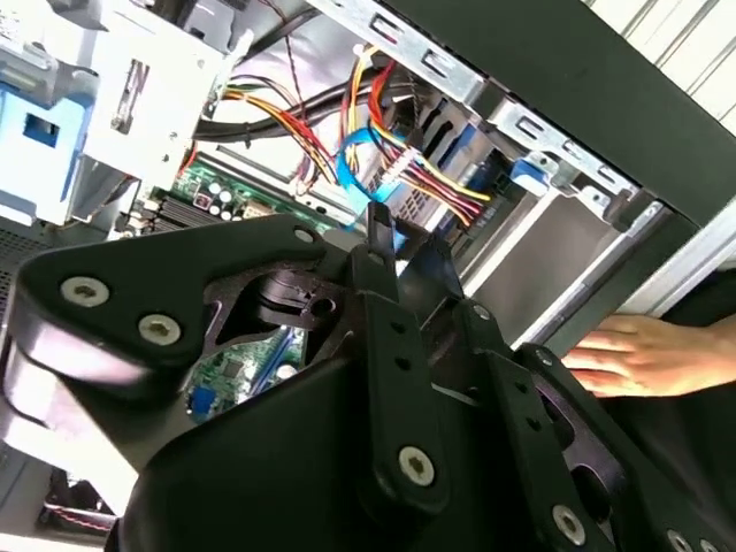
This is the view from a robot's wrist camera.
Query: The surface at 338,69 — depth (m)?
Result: ~0.314 metres
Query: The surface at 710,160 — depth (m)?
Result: ~0.194 metres
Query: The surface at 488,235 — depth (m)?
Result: ~0.230 metres
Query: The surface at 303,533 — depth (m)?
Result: ~0.058 metres
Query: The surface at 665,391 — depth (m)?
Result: ~0.462 metres
